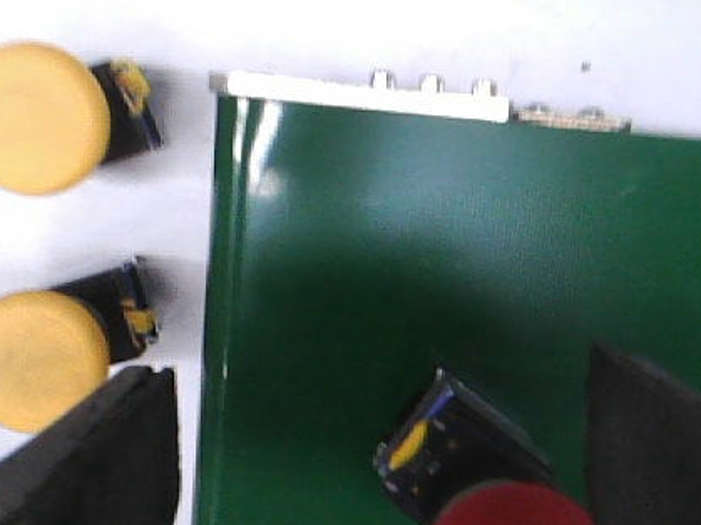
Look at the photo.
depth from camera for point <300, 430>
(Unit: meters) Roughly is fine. 0.23
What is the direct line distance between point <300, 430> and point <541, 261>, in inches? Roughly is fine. 3
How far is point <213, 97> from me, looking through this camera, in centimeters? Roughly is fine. 29
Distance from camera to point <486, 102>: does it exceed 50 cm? No.
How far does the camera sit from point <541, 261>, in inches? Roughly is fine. 9
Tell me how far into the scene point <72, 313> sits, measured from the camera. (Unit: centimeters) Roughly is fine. 22
